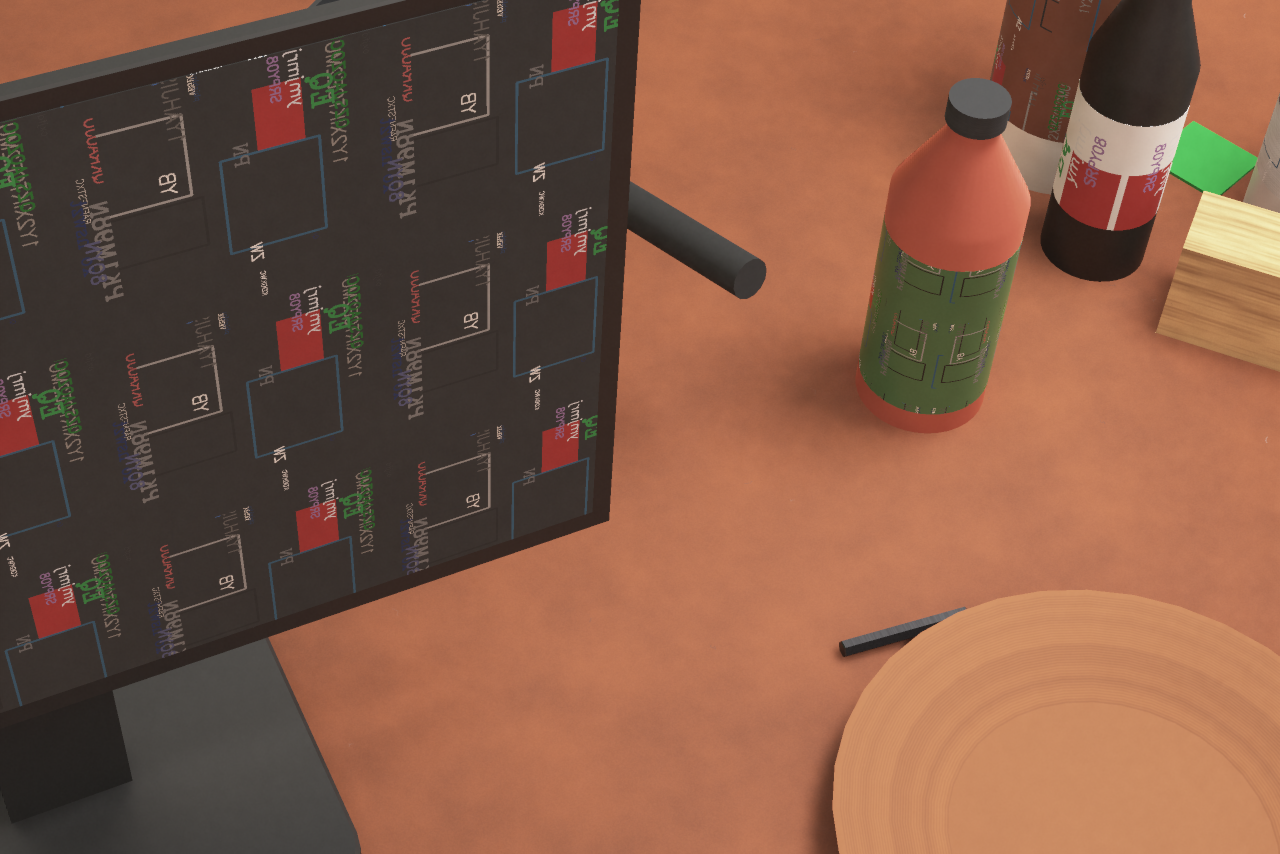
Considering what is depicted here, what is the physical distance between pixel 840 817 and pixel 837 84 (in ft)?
1.772

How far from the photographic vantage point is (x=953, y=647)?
41.63 inches

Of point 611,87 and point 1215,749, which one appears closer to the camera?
point 611,87

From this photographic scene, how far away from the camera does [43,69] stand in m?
1.335

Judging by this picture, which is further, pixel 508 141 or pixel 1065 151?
pixel 1065 151

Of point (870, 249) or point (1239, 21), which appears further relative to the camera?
point (1239, 21)

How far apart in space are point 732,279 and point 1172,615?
0.884 ft

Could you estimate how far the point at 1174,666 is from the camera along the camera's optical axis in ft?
3.486

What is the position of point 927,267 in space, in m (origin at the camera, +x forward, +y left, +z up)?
(1.086, -0.142, 0.079)

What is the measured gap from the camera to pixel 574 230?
85.3cm

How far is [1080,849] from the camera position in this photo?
1001 millimetres

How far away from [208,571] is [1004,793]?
381 millimetres

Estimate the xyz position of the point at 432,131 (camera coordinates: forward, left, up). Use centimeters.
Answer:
(78.3, 7.4, 10.5)

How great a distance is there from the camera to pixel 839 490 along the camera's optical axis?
1.143m

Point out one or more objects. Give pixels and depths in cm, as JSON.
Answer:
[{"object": "bottle", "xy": [944, 268], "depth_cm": 108.3}]

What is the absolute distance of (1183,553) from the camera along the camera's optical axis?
3.693 feet

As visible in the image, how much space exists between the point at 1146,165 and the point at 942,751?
0.361m

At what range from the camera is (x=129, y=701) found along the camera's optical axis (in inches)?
40.25
